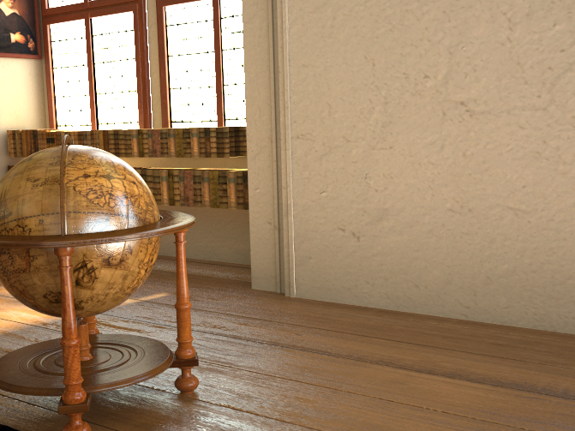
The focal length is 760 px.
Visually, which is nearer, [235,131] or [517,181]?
[517,181]

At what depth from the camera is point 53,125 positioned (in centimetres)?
929

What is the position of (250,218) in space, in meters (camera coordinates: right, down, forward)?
(-0.33, 0.02, 6.68)

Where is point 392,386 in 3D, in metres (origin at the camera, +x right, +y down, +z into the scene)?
(0.58, 0.95, 4.22)

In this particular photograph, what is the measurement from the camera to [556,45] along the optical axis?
4997 millimetres

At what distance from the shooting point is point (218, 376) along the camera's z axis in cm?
446

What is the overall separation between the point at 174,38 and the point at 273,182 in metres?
2.53

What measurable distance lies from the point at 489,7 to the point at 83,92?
5.37 meters

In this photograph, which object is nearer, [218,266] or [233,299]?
[233,299]

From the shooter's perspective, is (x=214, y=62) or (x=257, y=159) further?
(x=214, y=62)

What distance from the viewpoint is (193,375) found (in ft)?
13.8

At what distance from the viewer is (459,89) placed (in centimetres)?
539

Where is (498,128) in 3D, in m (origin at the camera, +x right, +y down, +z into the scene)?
(1.44, -0.59, 5.27)

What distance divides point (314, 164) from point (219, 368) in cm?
214

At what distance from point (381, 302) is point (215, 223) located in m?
2.70

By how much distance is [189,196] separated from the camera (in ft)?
24.3

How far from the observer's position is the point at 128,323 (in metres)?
5.68

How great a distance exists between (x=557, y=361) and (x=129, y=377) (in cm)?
255

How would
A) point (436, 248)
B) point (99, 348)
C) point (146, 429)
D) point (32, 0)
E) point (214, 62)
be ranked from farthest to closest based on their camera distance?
point (32, 0), point (214, 62), point (436, 248), point (99, 348), point (146, 429)

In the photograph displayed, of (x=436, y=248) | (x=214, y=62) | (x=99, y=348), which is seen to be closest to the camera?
(x=99, y=348)

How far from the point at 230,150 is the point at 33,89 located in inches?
131

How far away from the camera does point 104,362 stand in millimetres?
4000

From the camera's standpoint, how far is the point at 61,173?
140 inches
